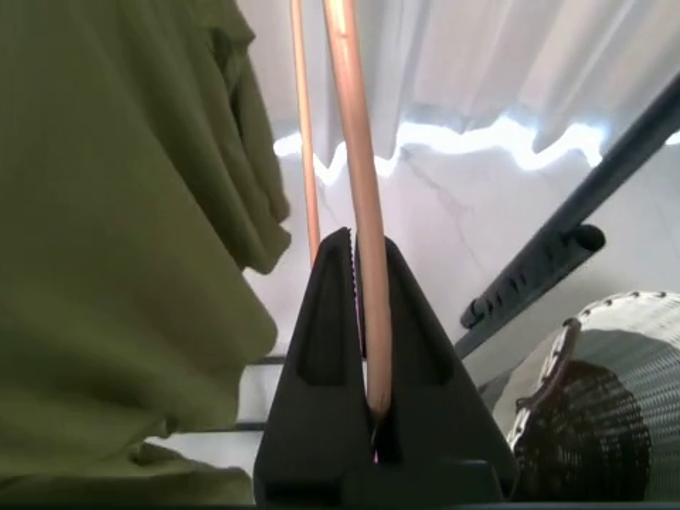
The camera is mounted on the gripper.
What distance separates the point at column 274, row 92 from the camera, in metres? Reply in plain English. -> Seen from the camera, the point at column 274, row 92 lies at a depth of 1.060m.
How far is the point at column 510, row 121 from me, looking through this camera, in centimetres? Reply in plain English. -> The estimated depth of the point at column 510, row 121 from the camera is 122.6cm.
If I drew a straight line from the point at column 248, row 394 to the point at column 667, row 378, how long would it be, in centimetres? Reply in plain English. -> The segment joining the point at column 248, row 394 and the point at column 667, row 378 has a length of 76.0cm.
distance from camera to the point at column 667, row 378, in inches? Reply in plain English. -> The z-distance from the camera to the point at column 667, row 378 is 30.1in.
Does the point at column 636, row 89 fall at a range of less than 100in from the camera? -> yes
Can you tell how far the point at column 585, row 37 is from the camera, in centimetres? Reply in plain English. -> From the lens, the point at column 585, row 37 is about 98.6cm away.
